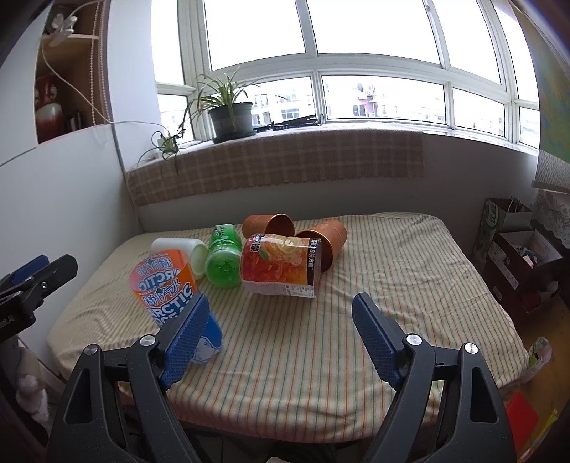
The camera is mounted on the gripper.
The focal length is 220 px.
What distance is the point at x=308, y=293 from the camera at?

259 millimetres from the camera.

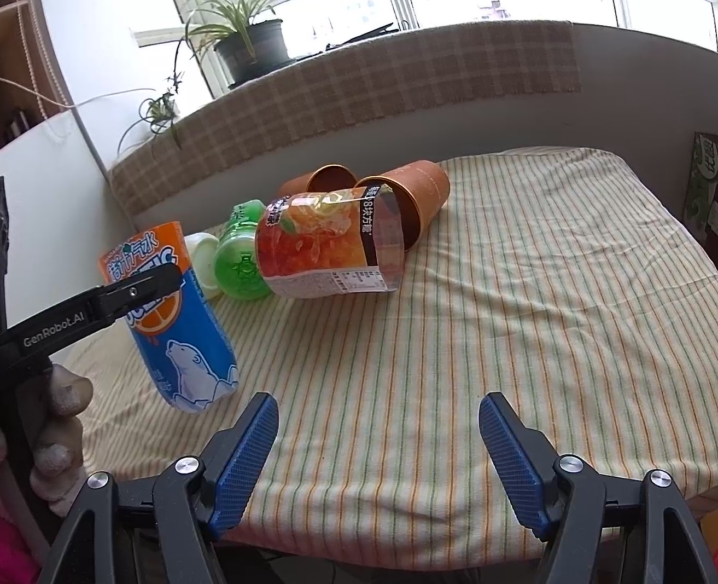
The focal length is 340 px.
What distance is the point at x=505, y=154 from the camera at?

372 millimetres from the camera.

